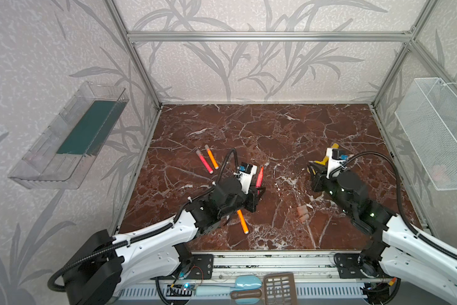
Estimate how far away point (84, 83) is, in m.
0.768
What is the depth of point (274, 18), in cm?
93.1
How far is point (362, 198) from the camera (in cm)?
58.5
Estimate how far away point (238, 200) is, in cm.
68.2
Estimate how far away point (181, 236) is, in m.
0.543
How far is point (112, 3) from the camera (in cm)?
85.0
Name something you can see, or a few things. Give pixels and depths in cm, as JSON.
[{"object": "clear pen cap pair", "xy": [302, 210], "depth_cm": 87.1}, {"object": "orange pen beside red", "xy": [207, 147], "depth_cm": 105.3}, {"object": "green circuit board", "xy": [186, 288], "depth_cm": 71.4}, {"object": "clear pen cap pair", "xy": [301, 210], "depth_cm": 87.0}, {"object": "white wire mesh basket", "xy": [456, 154], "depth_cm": 63.5}, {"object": "brown slotted spatula", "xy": [278, 291], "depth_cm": 71.5}]
